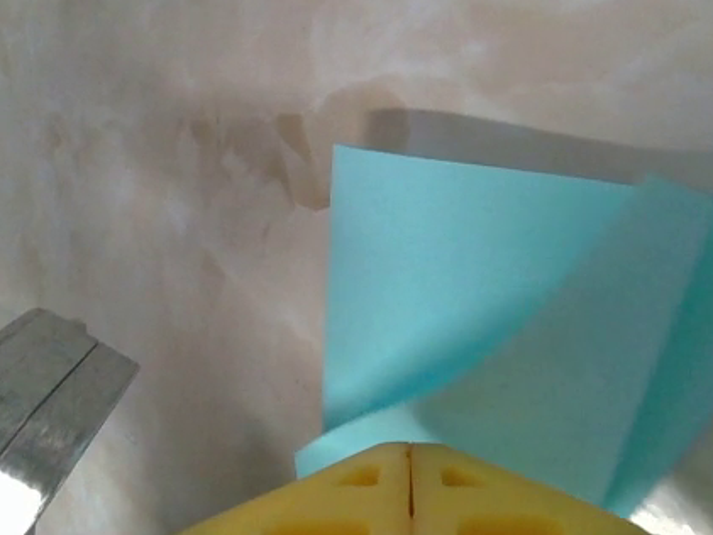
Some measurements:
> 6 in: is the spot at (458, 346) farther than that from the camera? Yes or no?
no
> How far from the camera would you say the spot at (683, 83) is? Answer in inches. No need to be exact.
~4 in
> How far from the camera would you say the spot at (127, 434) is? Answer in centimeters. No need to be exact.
~22 cm
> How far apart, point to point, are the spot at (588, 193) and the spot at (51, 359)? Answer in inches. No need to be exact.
~4 in
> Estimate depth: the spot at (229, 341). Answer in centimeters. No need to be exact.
~17 cm
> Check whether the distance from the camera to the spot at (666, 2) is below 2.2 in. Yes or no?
no
